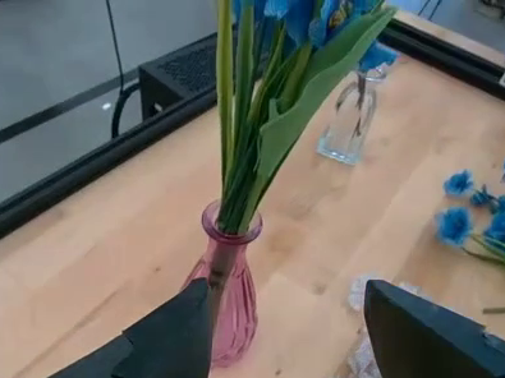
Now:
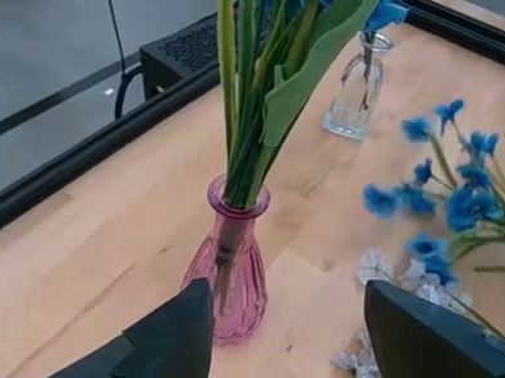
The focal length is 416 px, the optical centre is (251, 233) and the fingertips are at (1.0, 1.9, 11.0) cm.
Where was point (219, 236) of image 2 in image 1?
[211, 260]
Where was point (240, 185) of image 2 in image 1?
[234, 211]
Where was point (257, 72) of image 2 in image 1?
[253, 104]
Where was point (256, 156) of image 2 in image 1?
[250, 183]
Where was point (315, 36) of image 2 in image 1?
[309, 74]
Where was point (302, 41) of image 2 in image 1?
[297, 78]
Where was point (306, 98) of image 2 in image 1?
[299, 131]
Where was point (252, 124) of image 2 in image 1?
[246, 153]
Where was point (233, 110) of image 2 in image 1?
[229, 140]
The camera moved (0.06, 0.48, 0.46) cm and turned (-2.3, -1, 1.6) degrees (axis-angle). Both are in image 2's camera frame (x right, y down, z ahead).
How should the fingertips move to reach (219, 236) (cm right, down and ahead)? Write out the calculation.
Match in image 1: (211, 260)
Lens distortion: small
With the camera's turn undone = (211, 260) rotated by (2.3, 1, -1.6) degrees = (219, 244)
Disparity in y = 244 - 236 = 8 px, too small to triangulate
Depth ≈ 24.2 cm
Right of the camera = (x - centre x) * depth / focal length = (219 - 251) * 24.2 / 416 = -1.9 cm
Down from the camera = (y - centre y) * depth / focal length = (236 - 233) * 24.2 / 416 = 0.2 cm
From the fingertips = (right, down, depth) - fingertips = (-1.9, 0.2, 24.2) - (1.0, 1.9, 11.0) = (-2.9, -1.7, 13.2) cm
Would the fingertips close on that exact spot? no
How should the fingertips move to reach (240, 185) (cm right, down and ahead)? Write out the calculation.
Match in image 1: (234, 211)
Lens distortion: small, but the point shifts too little to triangulate reliably
Depth ≈ 21.9 cm
Right of the camera = (x - centre x) * depth / focal length = (240 - 251) * 21.9 / 416 = -0.6 cm
Down from the camera = (y - centre y) * depth / focal length = (185 - 233) * 21.9 / 416 = -2.5 cm
From the fingertips = (right, down, depth) - fingertips = (-0.6, -2.5, 21.9) - (1.0, 1.9, 11.0) = (-1.6, -4.4, 10.9) cm
Would the fingertips close on that exact spot? no
